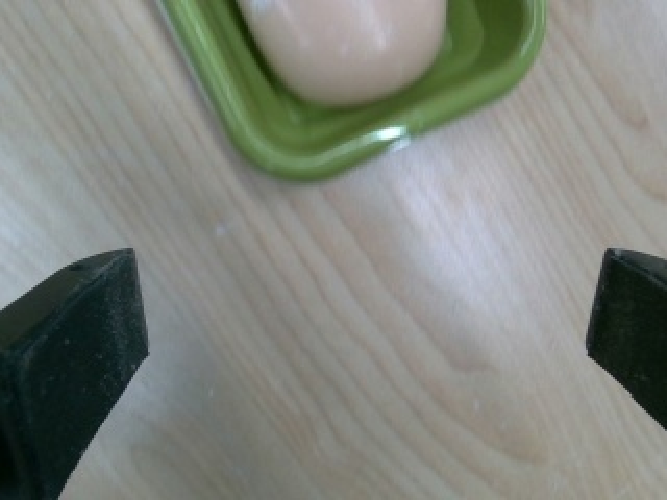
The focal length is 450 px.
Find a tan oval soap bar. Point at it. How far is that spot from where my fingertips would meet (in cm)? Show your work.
Where the fingertips would meet: pixel (376, 284), depth ≈ 11.2 cm
Tan oval soap bar: pixel (349, 48), depth ≈ 11.5 cm
Ahead = object depth - fingertip depth = 11.5 - 11.2 = 0.3 cm
Right of the fingertips ≈ -0.7 cm
Down from the fingertips ≈ -6.0 cm
Total distance = sqrt(ahead^2 + right^2 + down^2) = sqrt(0.3^2 + (-0.7)^2 + (-6.0)^2) = 6.0 cm
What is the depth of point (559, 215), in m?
0.166
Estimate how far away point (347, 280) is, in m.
0.162
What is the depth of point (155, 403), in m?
0.164
